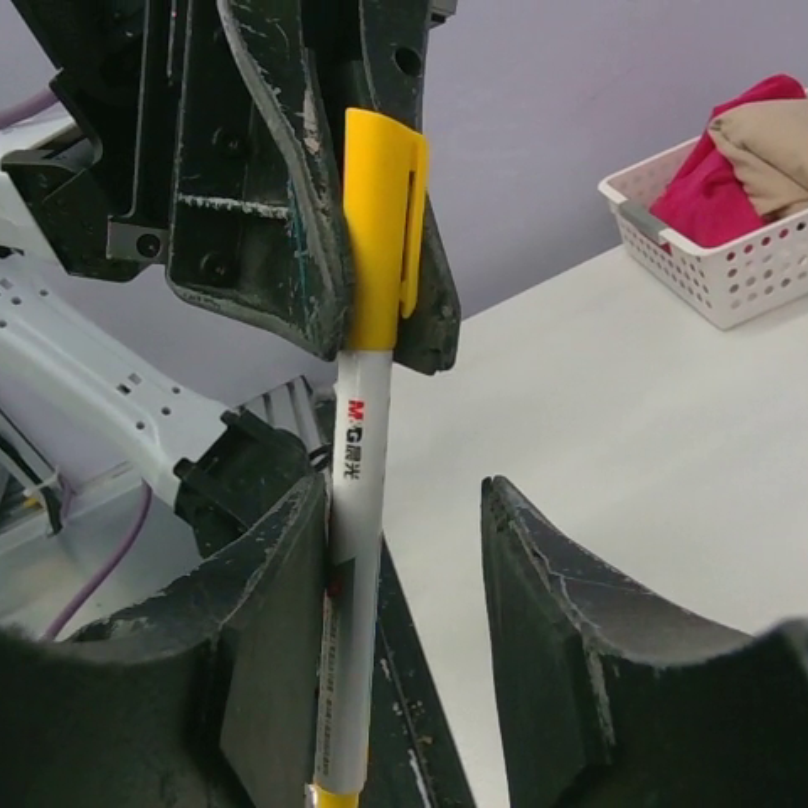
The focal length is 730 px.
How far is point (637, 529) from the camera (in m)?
0.489
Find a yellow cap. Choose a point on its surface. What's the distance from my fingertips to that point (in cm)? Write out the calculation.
Where the fingertips would meet: pixel (404, 488), depth ~ 15.0 cm
Yellow cap: pixel (382, 177), depth ~ 12.8 cm
Ahead = object depth - fingertip depth = 12.8 - 15.0 = -2.2 cm
Right of the fingertips ~ -0.4 cm
Down from the fingertips ~ -5.7 cm
Distance = sqrt(ahead**2 + right**2 + down**2) = sqrt((-2.2)**2 + (-0.4)**2 + (-5.7)**2) = 6.1 cm
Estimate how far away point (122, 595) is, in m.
0.638
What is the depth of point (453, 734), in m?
0.426
